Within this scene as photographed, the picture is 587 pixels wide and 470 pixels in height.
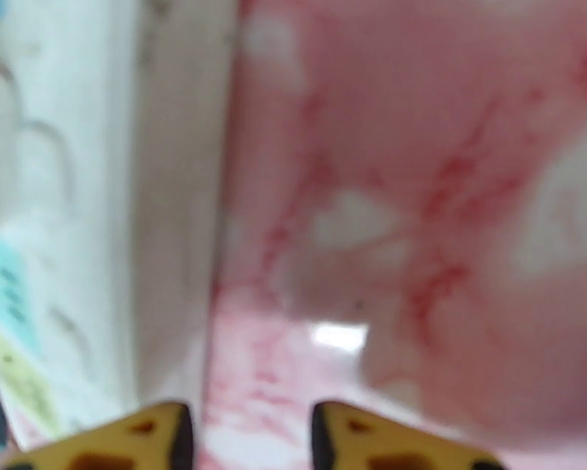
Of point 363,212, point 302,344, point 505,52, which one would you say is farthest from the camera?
point 302,344

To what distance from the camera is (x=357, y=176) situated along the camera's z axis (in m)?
0.084

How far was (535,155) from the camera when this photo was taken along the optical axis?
6.8cm

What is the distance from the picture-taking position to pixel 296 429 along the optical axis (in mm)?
120

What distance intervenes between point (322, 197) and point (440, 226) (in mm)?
22

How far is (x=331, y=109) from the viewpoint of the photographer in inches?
3.21

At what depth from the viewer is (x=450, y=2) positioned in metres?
0.065

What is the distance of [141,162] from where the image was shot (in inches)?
2.93

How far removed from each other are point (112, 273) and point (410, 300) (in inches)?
2.09

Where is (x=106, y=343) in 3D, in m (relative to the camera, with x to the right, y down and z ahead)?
(-0.037, 0.022, 0.093)

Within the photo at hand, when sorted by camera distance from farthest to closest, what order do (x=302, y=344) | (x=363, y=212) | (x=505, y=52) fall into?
(x=302, y=344) > (x=363, y=212) > (x=505, y=52)

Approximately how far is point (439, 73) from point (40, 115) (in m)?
0.065

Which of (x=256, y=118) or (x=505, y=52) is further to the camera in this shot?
(x=256, y=118)

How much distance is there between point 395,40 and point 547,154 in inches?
1.15

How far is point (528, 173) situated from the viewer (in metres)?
0.069

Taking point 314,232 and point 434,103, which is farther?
point 314,232

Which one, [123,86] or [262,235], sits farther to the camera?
[262,235]

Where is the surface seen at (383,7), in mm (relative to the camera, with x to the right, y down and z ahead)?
(14, -35, 70)

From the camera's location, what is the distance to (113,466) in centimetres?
7.1

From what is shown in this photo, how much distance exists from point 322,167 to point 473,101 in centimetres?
3.0

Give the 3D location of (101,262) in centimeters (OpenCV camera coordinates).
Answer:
(-3.3, 0.5, 8.2)

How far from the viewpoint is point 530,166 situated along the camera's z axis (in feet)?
0.225
